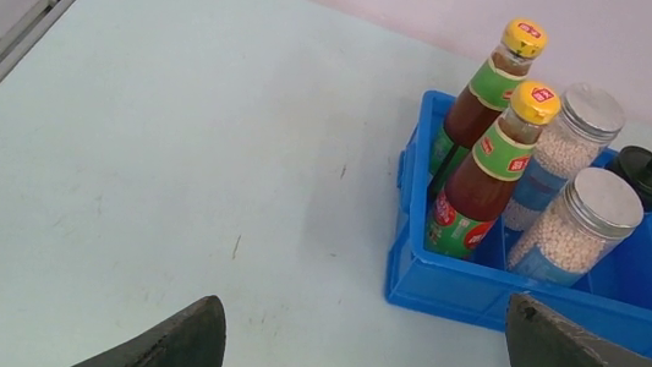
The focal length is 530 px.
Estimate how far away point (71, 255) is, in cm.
40.0
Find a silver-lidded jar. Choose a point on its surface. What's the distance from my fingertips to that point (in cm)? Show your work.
Where the fingertips would meet: at (365, 309), depth ≈ 14.9 cm
Silver-lidded jar: at (590, 219), depth ≈ 36.9 cm
Forward = object depth - fingertip depth = 36.9 - 14.9 = 22.0 cm
Right of the fingertips ≈ 15.6 cm
Down from the fingertips ≈ -3.7 cm
Straight-line distance = sqrt(forward^2 + right^2 + down^2) = sqrt(22.0^2 + 15.6^2 + (-3.7)^2) = 27.2 cm
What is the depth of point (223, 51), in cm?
57.2
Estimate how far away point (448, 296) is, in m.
0.438
